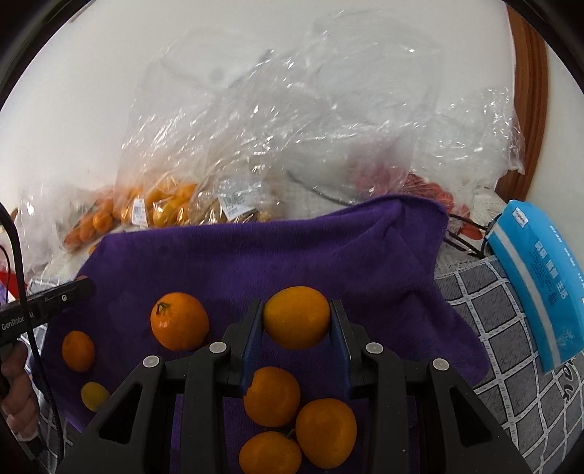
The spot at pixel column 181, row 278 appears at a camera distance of 19.3 cm.
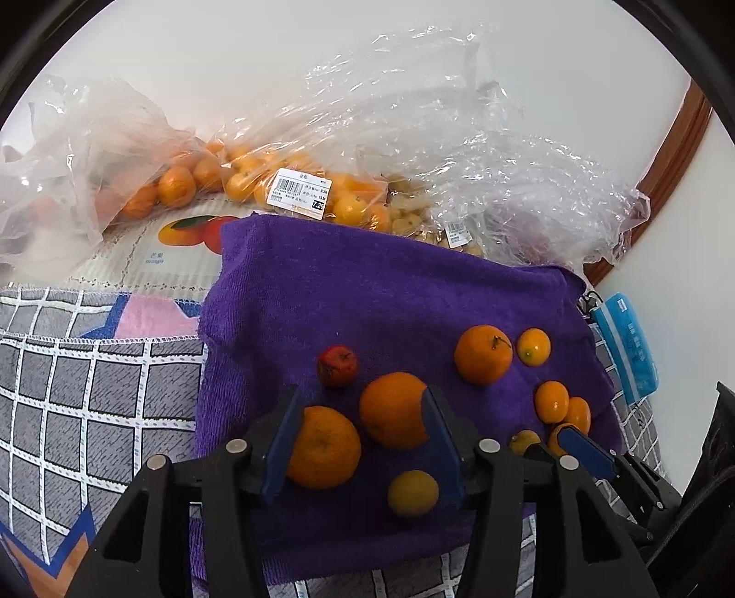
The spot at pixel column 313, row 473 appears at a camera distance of 11.1 cm.
